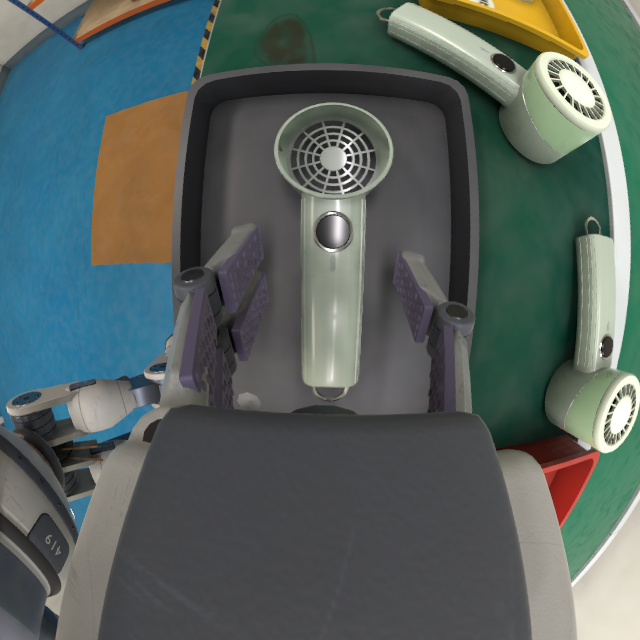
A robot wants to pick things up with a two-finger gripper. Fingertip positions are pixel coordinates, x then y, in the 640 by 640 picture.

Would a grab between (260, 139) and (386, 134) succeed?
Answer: No

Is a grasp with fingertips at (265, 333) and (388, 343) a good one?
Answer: No

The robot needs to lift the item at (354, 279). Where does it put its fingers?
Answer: [[283, 239], [381, 244]]

